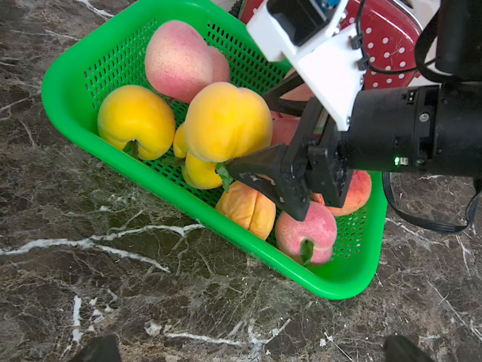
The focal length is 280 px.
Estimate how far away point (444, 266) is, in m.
0.47
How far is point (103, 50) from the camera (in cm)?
29.7
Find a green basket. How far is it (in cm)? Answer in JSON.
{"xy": [101, 64], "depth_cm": 30.3}
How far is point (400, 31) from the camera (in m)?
0.34
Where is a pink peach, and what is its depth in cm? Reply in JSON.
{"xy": [184, 64], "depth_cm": 29.3}
